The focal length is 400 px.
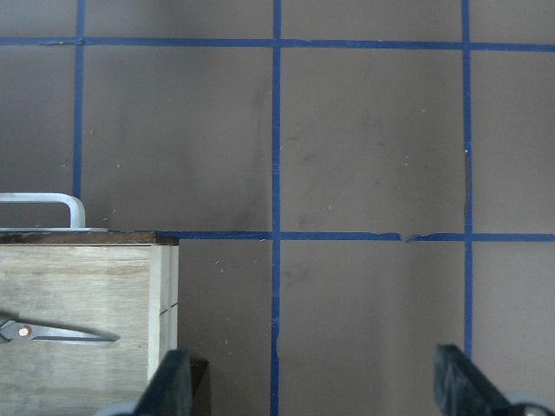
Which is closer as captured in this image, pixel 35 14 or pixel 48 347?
pixel 48 347

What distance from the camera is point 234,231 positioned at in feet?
1.616

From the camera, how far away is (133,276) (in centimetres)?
38.3

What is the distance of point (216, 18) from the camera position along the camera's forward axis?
0.494 metres

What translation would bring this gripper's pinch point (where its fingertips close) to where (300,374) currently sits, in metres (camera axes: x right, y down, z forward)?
(0.014, 0.144, 0.331)

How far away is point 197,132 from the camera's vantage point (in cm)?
49.3

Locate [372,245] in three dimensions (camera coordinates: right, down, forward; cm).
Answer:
(11.5, 4.4, 49.5)

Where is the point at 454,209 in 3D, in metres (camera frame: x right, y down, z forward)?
(0.218, 0.000, 0.497)

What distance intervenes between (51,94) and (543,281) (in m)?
0.648

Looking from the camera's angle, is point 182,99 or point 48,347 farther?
point 182,99

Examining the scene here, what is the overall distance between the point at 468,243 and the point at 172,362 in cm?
45.3

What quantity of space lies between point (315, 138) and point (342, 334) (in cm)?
24.4

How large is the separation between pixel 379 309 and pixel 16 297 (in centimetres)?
39.0

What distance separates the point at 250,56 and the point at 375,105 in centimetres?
16.6

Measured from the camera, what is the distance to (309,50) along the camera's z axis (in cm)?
49.5

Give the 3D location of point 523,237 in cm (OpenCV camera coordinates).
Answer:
(30.4, 3.4, 49.8)

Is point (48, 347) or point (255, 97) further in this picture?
point (255, 97)

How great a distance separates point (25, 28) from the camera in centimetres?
49.0

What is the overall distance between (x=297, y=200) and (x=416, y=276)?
0.173m

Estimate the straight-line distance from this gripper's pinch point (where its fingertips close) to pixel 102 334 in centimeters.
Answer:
28.2

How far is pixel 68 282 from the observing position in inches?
14.94

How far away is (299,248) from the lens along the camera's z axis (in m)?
0.494

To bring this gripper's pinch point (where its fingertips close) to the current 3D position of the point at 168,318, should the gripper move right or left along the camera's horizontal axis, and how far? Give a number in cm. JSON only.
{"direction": "left", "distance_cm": 11.0}

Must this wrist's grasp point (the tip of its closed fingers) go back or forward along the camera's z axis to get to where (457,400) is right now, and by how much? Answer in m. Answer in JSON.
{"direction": "back", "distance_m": 0.034}

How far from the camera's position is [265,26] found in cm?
49.5
